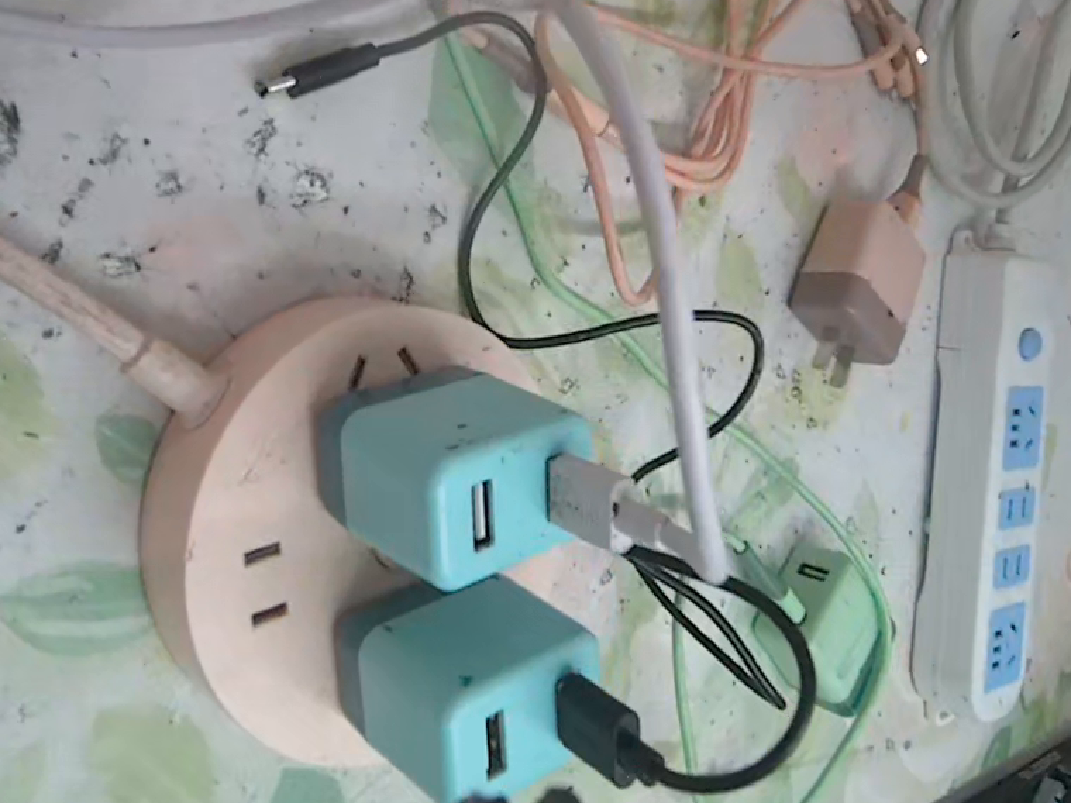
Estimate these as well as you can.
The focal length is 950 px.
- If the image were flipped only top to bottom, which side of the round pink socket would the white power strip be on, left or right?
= right
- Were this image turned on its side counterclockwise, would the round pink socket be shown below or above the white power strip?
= below
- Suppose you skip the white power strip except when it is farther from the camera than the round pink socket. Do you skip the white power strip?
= no
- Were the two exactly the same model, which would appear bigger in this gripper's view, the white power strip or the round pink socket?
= the round pink socket
